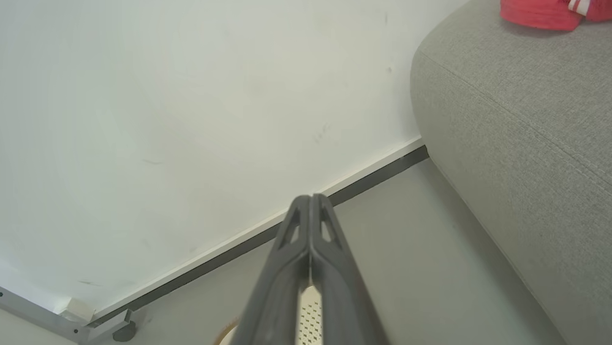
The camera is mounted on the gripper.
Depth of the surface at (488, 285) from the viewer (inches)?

17.5 in.

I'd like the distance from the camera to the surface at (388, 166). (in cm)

72.9 cm.

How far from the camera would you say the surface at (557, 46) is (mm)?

259 mm.

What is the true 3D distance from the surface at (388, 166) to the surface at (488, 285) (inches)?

13.9 in.

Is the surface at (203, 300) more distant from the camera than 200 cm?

No.

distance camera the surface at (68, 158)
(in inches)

25.8 in.

